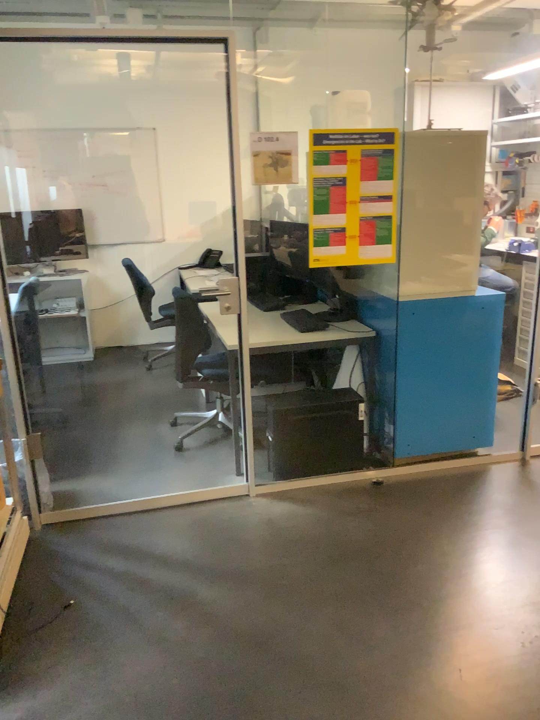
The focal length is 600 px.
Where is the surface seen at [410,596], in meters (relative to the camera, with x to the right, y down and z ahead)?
(0.53, 0.90, 2.21)

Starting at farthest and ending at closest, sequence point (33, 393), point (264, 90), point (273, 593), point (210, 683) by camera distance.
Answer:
point (33, 393), point (264, 90), point (273, 593), point (210, 683)

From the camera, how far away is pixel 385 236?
9.23 ft

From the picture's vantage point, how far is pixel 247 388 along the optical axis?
2916 millimetres

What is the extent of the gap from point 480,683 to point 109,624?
125 centimetres

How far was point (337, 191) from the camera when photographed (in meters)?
2.70

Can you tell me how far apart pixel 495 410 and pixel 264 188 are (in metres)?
1.85

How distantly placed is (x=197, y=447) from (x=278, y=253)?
4.47 feet

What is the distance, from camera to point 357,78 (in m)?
2.59

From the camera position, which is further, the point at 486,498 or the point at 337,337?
the point at 337,337

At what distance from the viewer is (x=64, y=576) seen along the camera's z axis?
2.39 m

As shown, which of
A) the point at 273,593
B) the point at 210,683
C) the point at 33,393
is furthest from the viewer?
the point at 33,393

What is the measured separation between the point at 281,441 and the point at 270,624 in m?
1.06

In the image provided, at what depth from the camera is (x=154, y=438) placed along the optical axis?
3.69 metres

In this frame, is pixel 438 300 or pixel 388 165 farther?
pixel 438 300

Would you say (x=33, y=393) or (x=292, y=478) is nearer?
(x=292, y=478)

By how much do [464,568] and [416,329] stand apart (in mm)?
1173

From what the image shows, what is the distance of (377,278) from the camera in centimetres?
308

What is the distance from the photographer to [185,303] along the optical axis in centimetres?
344

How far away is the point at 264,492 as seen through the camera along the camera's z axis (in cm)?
300

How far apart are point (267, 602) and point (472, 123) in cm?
228

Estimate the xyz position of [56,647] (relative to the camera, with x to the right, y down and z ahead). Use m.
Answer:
(-0.72, 1.00, 2.04)

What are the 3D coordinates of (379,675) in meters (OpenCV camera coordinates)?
(0.35, 1.01, 1.87)
